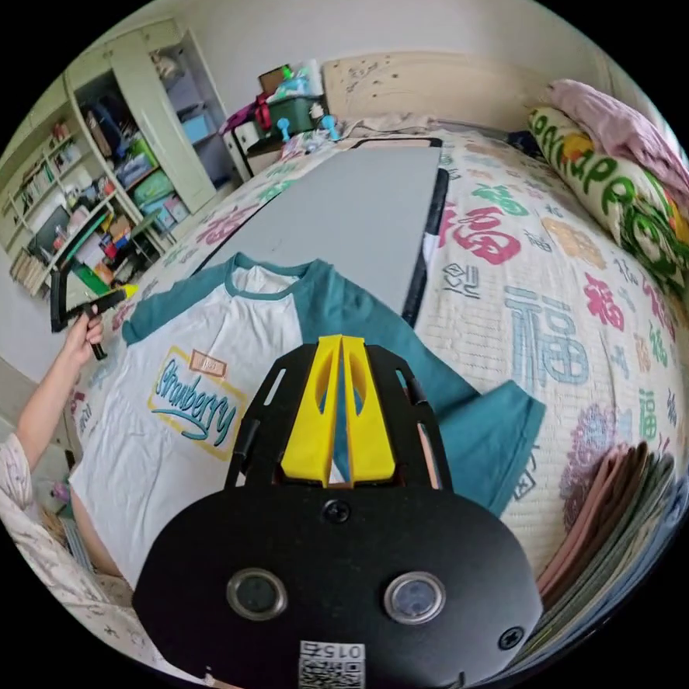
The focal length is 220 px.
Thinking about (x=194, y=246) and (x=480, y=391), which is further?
(x=194, y=246)

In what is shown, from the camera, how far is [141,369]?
0.333m

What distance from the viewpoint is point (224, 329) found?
32.7 cm

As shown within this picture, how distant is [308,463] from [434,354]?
237 mm

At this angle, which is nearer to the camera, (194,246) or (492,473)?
(492,473)

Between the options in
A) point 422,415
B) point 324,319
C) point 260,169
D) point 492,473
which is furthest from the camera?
point 260,169

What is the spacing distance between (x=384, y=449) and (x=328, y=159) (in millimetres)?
1104

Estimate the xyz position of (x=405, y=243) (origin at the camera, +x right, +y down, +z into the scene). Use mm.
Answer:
(108, -179, 358)

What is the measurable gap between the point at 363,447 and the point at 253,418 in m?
0.040

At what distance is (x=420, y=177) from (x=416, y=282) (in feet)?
1.512

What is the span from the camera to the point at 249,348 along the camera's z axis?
299mm

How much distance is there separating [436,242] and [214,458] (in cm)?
48.8

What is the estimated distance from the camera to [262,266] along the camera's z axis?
0.382 m

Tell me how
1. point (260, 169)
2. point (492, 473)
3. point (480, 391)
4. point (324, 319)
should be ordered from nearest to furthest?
point (492, 473) < point (480, 391) < point (324, 319) < point (260, 169)

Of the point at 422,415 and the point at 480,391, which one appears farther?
the point at 480,391

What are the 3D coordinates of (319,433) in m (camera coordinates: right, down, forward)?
(-0.008, 0.030, 0.070)

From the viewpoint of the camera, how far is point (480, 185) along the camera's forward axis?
482mm

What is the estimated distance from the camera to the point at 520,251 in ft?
1.079

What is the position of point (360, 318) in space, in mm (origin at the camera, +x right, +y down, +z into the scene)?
(22, -35, 287)

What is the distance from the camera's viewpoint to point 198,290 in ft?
1.334

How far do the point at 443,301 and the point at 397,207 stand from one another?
0.277 m

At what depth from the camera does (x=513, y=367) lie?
9.26 inches

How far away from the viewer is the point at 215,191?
207.4cm
